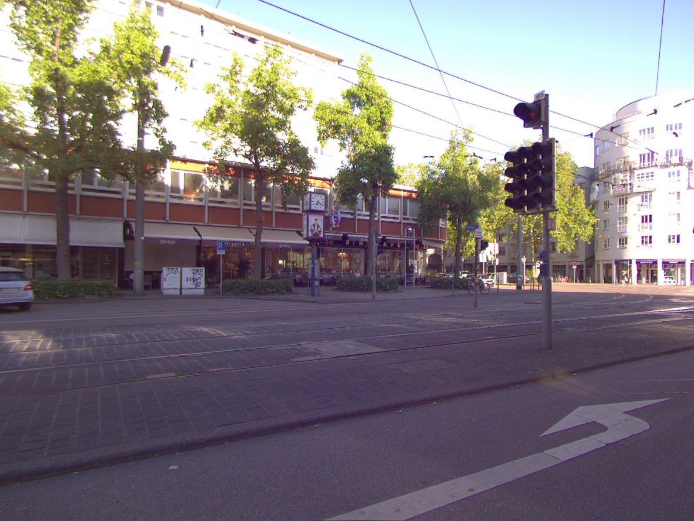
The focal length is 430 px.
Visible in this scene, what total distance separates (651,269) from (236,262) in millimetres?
59375

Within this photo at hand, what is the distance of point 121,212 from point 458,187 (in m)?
22.8

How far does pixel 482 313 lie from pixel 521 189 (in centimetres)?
642

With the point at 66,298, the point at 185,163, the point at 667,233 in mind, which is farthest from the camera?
the point at 667,233

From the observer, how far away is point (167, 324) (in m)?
10.3

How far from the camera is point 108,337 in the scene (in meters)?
8.25

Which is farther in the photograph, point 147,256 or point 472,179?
point 472,179

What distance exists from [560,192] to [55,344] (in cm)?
7637

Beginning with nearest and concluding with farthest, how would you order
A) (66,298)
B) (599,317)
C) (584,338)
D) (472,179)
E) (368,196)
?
(584,338)
(599,317)
(66,298)
(368,196)
(472,179)

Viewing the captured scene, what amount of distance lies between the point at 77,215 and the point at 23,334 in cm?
1805

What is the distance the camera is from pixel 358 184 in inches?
1080

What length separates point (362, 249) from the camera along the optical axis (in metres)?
36.3

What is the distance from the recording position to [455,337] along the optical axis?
27.5 feet

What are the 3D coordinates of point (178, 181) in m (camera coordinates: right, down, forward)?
(-10.35, -4.67, 26.81)

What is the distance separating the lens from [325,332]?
8.84 m

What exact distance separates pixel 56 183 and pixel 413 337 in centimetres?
1921

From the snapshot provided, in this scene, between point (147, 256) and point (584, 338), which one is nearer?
point (584, 338)

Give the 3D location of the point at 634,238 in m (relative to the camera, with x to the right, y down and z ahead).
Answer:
(40.36, -2.97, 58.41)

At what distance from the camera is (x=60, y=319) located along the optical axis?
39.6 feet

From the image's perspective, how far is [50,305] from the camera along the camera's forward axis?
16.7 metres

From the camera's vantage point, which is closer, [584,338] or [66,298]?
[584,338]

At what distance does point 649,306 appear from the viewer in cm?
1574

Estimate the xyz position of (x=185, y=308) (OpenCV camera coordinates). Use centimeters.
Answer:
(-607, 173, 1632)
